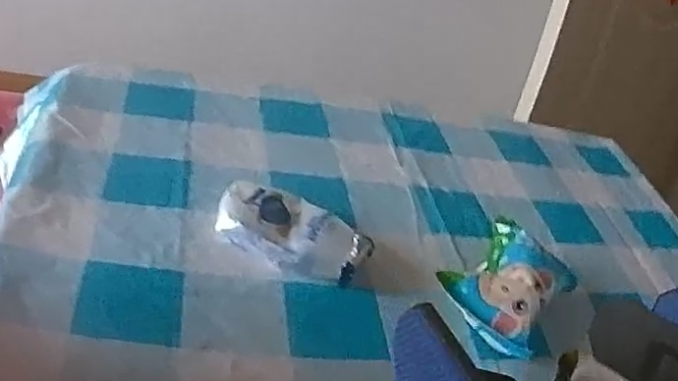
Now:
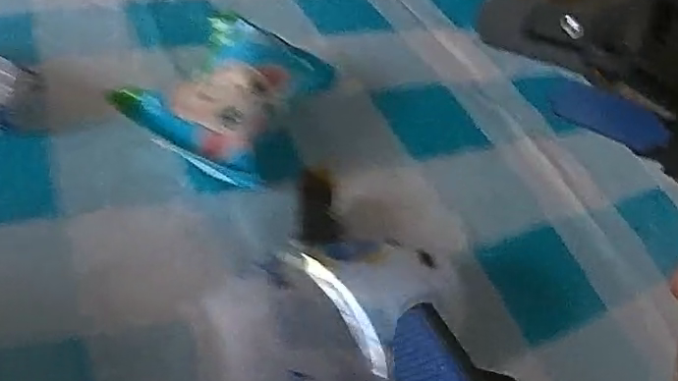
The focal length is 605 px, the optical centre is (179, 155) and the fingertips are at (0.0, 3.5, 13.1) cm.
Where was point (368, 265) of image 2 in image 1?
out of view
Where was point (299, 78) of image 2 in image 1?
[558, 280]
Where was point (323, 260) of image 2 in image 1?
out of view
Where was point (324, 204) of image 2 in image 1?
[568, 376]
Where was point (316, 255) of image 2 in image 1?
out of view
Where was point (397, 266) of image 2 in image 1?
out of view
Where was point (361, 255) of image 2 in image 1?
out of view
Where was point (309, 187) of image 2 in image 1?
[562, 362]
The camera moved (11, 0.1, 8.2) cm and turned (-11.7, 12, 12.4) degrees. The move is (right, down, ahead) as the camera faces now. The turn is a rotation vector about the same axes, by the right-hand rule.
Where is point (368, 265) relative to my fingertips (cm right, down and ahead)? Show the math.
Match in image 1: out of view, so can't triangulate
Estimated depth: about 19.8 cm
Right of the camera: about 6.5 cm
Down from the camera: about 3.8 cm
From the fingertips = (right, down, depth) - fingertips = (6.5, 3.8, 19.8) - (0.0, 3.5, 13.1) = (6.5, 0.3, 6.7) cm
Between the fingers? no
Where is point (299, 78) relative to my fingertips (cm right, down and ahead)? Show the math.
Match in image 1: (558, 280)
Lens distortion: too large to triangulate
Estimated depth: about 27.8 cm
Right of the camera = (x - centre x) * depth / focal length = (299 - 179) * 27.8 / 605 = 5.5 cm
Down from the camera = (y - centre y) * depth / focal length = (78 - 155) * 27.8 / 605 = -3.5 cm
From the fingertips = (right, down, depth) - fingertips = (5.5, -3.5, 27.8) - (0.0, 3.5, 13.1) = (5.5, -7.0, 14.7) cm
Between the fingers? no
